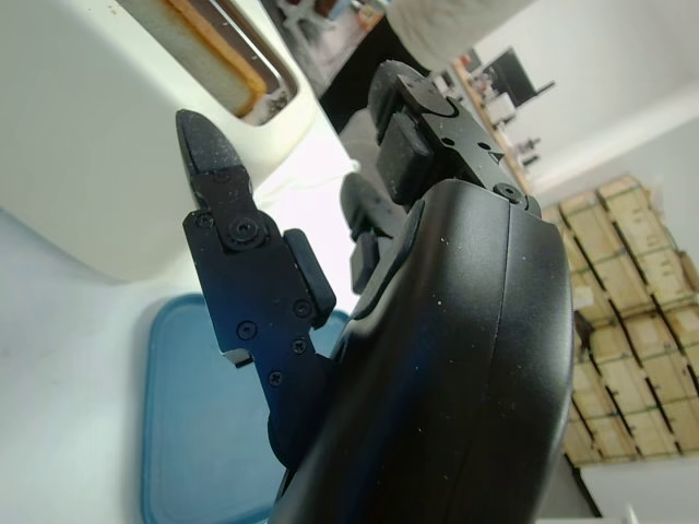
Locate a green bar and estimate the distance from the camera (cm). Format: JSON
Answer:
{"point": null, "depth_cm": null}
Taking 30 centimetres as the threshold, is the toaster at (98, 143) beyond it from the camera? Format: JSON
Answer:
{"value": false}
